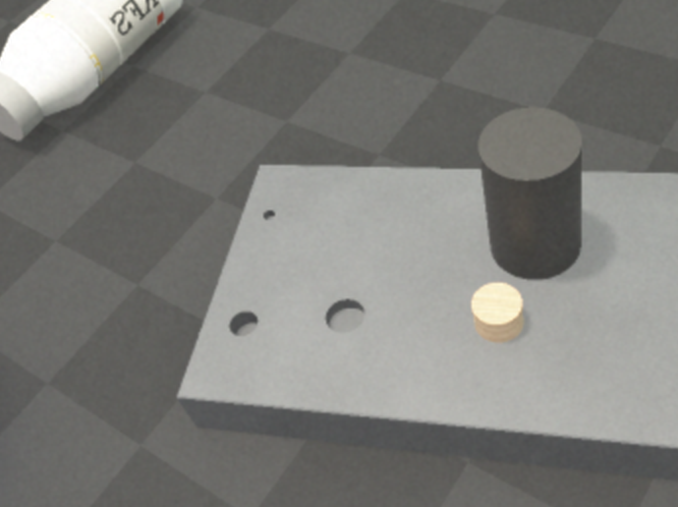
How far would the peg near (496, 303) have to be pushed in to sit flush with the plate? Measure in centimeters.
1.0 cm

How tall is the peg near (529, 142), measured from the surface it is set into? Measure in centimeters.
4.8 cm

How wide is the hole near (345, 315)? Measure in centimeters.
1.3 cm

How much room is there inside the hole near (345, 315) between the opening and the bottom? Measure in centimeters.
0.5 cm

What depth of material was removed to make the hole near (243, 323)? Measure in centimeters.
0.8 cm

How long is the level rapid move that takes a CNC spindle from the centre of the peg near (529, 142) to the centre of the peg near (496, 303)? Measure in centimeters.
3.3 cm

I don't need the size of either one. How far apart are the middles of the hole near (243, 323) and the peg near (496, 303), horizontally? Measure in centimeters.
8.4 cm

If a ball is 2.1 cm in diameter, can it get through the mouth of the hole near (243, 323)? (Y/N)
N

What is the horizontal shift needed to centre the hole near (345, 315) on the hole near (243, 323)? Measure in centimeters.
3.5 cm

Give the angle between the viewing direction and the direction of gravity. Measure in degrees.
40°

